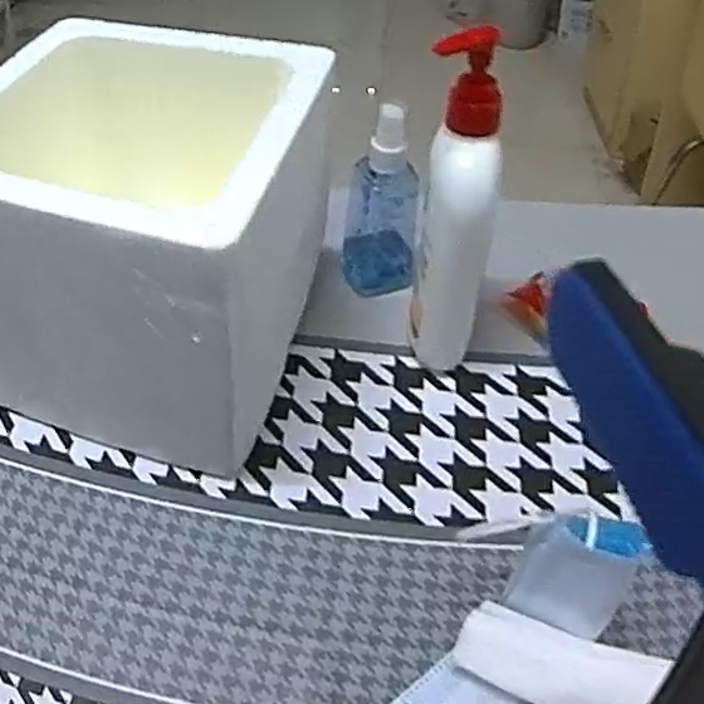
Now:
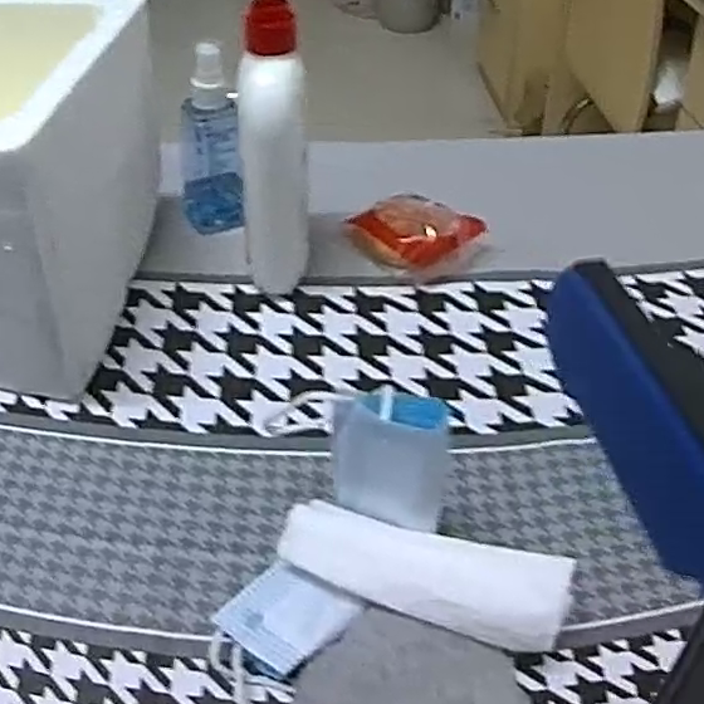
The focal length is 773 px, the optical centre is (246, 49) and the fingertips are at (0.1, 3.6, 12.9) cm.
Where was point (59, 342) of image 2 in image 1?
[233, 428]
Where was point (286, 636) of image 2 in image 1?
out of view
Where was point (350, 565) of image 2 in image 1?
[518, 670]
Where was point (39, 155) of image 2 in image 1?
[243, 250]
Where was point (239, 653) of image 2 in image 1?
out of view
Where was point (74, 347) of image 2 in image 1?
[244, 429]
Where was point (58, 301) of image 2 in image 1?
[238, 390]
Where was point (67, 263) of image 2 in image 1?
[249, 350]
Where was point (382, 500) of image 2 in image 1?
[559, 611]
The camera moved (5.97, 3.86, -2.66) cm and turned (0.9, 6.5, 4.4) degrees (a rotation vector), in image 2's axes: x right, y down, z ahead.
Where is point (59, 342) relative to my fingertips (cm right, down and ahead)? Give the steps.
Same point in image 1: (233, 428)
Lens distortion: too large to triangulate
Depth: about 34.5 cm
Right of the camera: about -9.0 cm
Down from the camera: about 14.1 cm
Offset = (right, down, depth) - fingertips = (-9.0, 14.1, 34.5) - (0.1, 3.6, 12.9) = (-9.1, 10.5, 21.6) cm
Between the fingers? no
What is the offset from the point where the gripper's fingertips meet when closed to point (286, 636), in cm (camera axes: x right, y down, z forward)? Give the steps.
Same point in image 1: out of view, so can't triangulate
Depth: about 22.8 cm
Right of the camera: about 1.5 cm
Down from the camera: about 22.1 cm
Offset = (right, down, depth) - fingertips = (1.5, 22.1, 22.8) - (0.1, 3.6, 12.9) = (1.4, 18.5, 9.9) cm
Between the fingers? no
